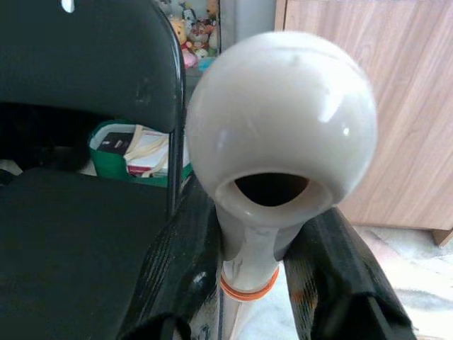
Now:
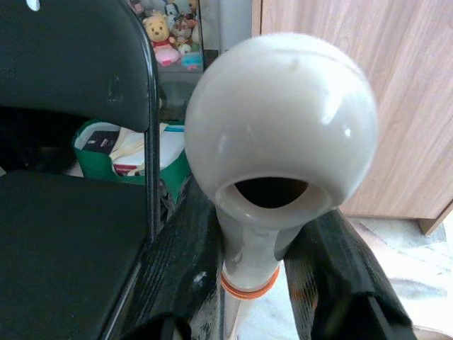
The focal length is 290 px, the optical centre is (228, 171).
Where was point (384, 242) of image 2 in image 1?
[396, 252]
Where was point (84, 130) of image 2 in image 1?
[99, 131]
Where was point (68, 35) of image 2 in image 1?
[99, 36]
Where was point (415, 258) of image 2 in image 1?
[428, 269]
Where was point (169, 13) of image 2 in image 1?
[186, 18]
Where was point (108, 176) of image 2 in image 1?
[122, 177]
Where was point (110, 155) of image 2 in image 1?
[125, 156]
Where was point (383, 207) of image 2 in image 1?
[397, 217]
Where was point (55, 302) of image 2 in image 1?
[74, 299]
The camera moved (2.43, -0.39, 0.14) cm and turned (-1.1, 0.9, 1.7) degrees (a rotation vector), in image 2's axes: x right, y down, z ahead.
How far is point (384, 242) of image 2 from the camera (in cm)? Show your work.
In image 1: (396, 252)
Lens distortion: small
Corrected for the turn = (396, 252) rotated by (1.1, -0.9, -1.7) degrees = (391, 240)
Disparity in x = 391 - 384 = 7 px, too small to triangulate
Depth by eye ≈ 88.5 cm
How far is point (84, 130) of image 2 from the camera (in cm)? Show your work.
In image 1: (99, 131)
Lens distortion: small
Corrected for the turn = (99, 131) rotated by (1.1, -0.9, -1.7) degrees = (92, 129)
Disparity in x = 92 - 84 = 8 px, too small to triangulate
Depth by eye ≈ 90.3 cm
